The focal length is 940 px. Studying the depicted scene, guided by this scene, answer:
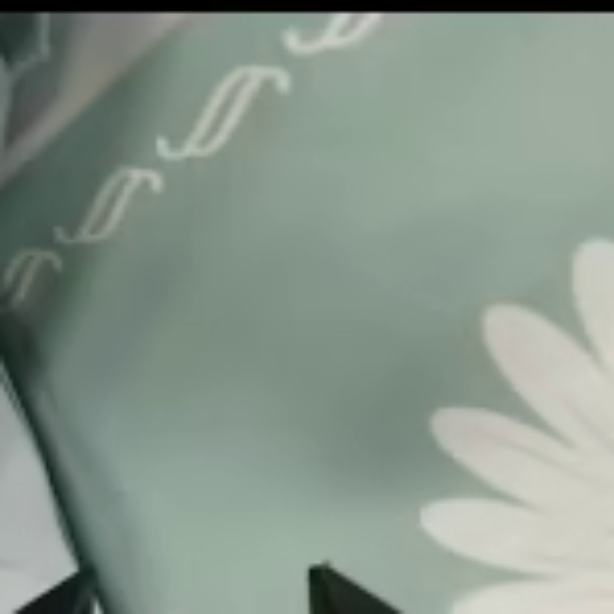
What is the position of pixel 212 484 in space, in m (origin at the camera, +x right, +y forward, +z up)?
(-0.022, 0.220, -0.042)

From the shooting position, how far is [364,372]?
19.6 cm

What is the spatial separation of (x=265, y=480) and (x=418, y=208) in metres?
0.071

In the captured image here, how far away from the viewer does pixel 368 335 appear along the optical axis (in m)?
0.193

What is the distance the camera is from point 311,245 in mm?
194

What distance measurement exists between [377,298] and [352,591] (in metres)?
0.057

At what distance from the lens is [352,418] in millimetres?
199

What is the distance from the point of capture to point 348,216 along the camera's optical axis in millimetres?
189

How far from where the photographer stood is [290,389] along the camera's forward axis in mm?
204

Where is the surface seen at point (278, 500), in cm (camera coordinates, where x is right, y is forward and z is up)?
(-0.6, 21.3, -4.4)

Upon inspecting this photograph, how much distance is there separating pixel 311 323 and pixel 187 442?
4.7 centimetres

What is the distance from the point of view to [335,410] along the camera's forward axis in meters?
0.200

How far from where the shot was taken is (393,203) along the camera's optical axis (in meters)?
0.185

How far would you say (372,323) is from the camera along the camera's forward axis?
0.193 metres

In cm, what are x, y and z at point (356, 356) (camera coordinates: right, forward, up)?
(1.0, 19.6, -1.0)
